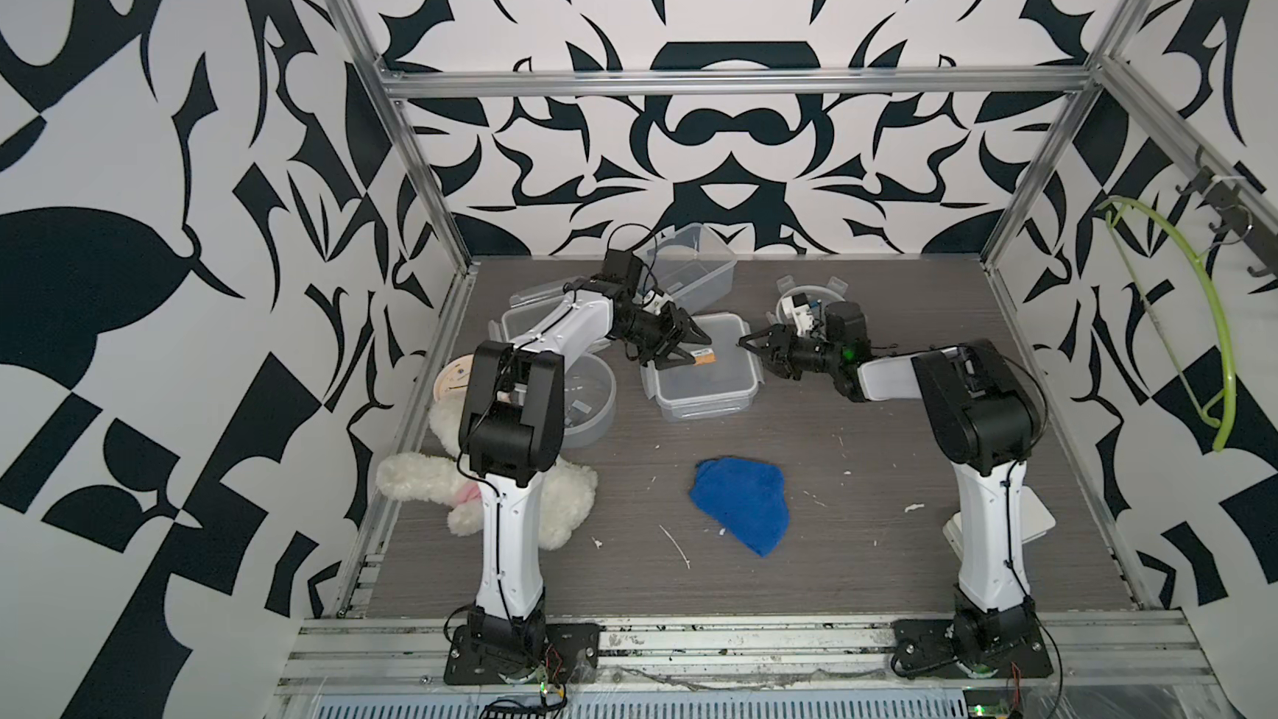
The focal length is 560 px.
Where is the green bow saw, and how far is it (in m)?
(1225, 428), 0.677 m
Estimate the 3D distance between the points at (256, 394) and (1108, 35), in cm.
132.8
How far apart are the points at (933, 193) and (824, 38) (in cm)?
42.0
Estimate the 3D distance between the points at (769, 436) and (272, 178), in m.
0.812
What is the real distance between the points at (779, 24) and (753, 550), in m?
0.817
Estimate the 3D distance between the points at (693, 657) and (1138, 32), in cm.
114.2
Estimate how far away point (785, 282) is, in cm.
116.9
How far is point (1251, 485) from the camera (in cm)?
68.4
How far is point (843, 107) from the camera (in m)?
1.005
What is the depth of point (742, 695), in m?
0.724
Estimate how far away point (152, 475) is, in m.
0.575
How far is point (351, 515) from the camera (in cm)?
88.2
